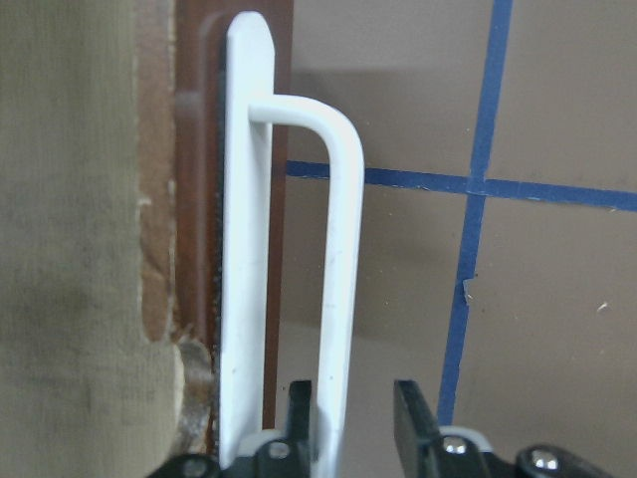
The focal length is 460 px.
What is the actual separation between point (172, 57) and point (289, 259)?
19.0 centimetres

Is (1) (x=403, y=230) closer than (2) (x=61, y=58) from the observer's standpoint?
No

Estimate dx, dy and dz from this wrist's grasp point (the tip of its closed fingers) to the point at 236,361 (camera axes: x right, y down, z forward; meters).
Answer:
(-0.040, -0.019, -0.009)

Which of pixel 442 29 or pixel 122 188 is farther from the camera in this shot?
pixel 442 29

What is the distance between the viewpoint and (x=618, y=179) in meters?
0.241

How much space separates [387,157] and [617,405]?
0.630 ft

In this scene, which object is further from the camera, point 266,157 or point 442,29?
point 442,29

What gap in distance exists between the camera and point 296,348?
31.3cm

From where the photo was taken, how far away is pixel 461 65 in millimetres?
255

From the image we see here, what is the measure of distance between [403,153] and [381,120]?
23mm

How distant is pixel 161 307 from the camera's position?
13.9cm

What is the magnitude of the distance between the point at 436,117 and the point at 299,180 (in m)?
0.092

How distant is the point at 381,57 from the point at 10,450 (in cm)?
29.0

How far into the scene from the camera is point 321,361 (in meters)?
0.153

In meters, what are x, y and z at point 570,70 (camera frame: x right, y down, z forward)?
(0.129, -0.087, 0.240)

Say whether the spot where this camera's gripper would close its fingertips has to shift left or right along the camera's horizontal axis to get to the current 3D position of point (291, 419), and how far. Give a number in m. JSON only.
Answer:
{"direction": "left", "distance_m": 0.020}

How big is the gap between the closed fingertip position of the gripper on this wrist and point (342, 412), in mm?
7

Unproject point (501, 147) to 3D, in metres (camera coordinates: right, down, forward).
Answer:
(0.098, -0.049, 0.256)

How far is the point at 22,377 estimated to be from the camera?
0.227 meters

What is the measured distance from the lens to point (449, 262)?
274 mm

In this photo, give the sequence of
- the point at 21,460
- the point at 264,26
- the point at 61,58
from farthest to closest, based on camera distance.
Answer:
the point at 21,460, the point at 61,58, the point at 264,26

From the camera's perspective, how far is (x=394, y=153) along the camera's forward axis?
274mm

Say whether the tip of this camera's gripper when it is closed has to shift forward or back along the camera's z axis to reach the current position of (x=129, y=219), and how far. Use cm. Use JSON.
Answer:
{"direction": "forward", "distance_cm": 3.4}

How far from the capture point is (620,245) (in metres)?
0.245

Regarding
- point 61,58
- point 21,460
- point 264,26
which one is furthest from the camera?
point 21,460

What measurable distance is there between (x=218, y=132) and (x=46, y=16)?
0.115 metres

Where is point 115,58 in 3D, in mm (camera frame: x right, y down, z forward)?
(-83, -71, 182)
